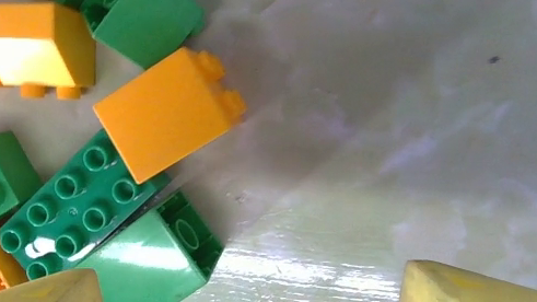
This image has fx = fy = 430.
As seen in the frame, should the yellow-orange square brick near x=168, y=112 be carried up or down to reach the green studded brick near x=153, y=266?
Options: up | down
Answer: down
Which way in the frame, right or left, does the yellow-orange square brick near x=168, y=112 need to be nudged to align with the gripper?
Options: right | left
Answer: right
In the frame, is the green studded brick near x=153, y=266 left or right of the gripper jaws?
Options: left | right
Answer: left
